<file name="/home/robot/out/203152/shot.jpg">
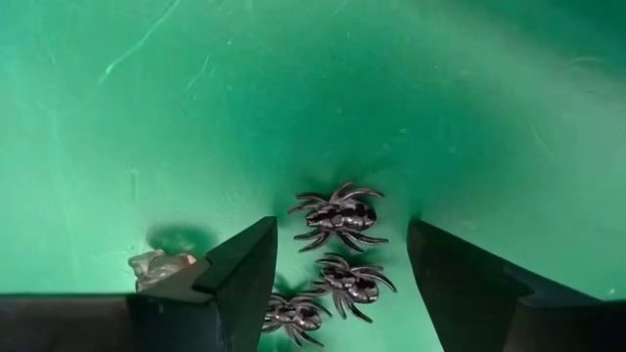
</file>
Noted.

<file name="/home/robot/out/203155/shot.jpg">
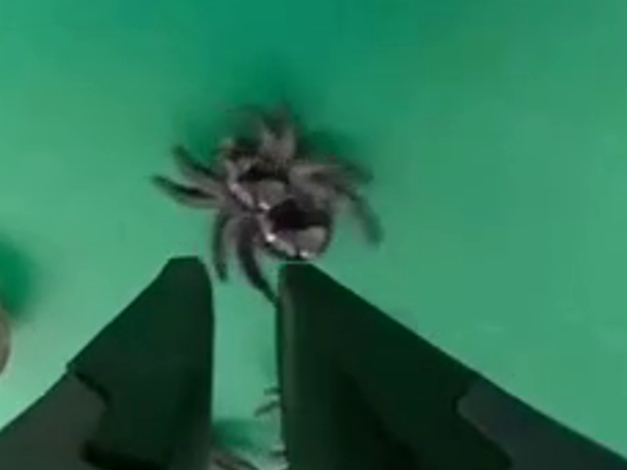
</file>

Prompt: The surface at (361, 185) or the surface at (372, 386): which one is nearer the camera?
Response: the surface at (372, 386)

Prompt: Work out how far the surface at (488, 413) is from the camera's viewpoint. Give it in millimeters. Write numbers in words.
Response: seventy-one millimetres

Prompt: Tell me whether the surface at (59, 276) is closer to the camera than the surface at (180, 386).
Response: no

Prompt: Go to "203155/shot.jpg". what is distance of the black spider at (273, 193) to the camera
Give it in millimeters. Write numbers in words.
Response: one hundred twenty-one millimetres

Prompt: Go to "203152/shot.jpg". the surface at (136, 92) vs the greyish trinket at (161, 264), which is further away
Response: the greyish trinket at (161, 264)

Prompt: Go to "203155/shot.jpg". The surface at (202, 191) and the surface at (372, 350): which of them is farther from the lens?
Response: the surface at (202, 191)

